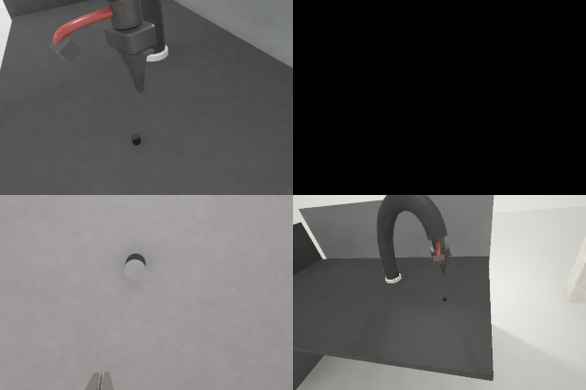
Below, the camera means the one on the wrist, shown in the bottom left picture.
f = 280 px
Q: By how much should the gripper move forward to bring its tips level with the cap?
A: 4.0 in ahead.
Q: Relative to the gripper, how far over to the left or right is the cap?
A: 0.7 in right, more or less.
